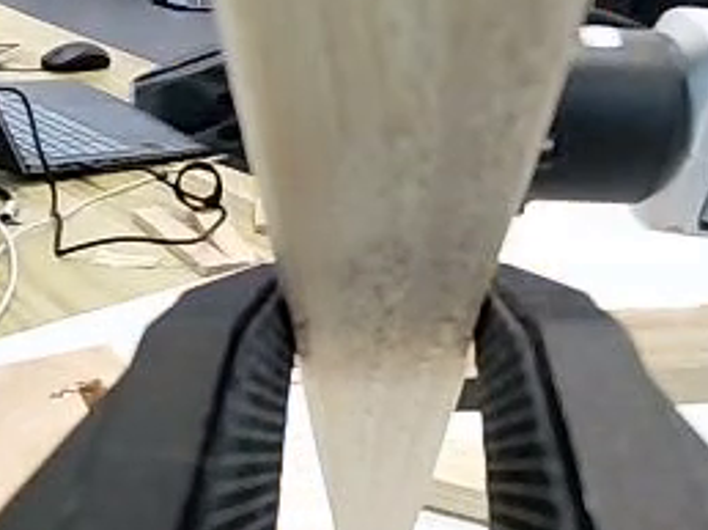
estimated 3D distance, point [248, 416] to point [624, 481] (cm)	3.2
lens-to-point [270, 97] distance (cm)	6.4
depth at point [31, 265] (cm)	67.8
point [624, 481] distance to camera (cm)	6.1
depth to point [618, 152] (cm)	21.5
